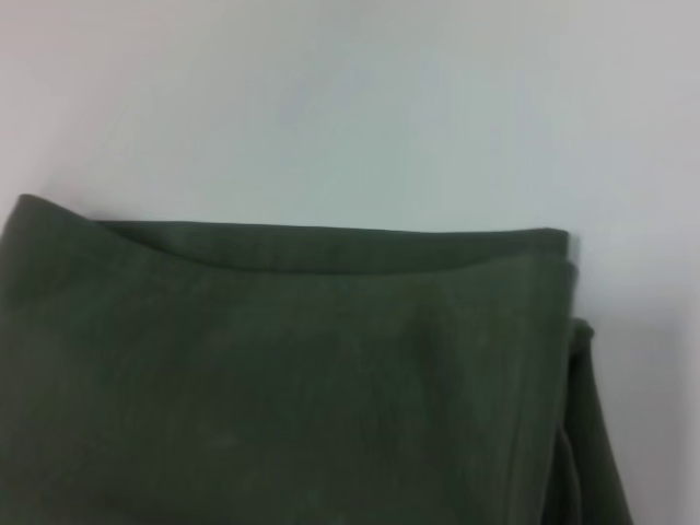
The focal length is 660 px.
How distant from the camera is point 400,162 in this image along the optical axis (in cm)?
30.4

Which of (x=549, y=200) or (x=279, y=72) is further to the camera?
(x=279, y=72)

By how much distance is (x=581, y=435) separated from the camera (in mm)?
243

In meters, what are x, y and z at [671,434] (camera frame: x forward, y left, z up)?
(0.236, -0.111, -0.060)

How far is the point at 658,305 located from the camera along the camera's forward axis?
0.831ft

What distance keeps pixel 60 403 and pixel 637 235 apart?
25.5 centimetres

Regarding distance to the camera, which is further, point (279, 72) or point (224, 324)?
point (279, 72)

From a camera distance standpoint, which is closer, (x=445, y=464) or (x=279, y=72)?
(x=445, y=464)

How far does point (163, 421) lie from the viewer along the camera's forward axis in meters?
0.281

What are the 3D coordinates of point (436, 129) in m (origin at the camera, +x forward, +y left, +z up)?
(0.306, -0.037, 0.062)

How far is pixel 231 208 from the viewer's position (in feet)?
1.038

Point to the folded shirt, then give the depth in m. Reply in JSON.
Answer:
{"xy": [286, 383], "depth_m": 0.275}

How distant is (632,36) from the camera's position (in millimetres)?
300

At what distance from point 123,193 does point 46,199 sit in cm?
4.3

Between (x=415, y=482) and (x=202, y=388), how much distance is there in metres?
0.098

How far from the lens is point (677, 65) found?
0.289 metres

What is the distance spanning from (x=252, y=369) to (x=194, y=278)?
55mm

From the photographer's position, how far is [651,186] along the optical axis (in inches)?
10.71
